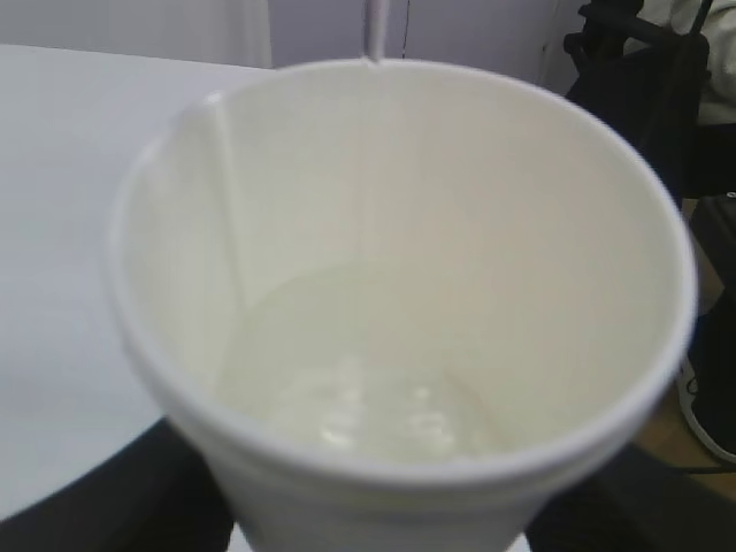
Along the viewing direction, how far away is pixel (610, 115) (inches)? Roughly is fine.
42 in
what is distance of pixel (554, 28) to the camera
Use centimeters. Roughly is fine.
165 cm
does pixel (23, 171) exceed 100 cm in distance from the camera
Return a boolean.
false
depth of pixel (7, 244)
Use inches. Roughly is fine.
14 in
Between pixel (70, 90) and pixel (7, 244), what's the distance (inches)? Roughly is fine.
10 in
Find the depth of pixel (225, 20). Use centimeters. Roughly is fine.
121 cm
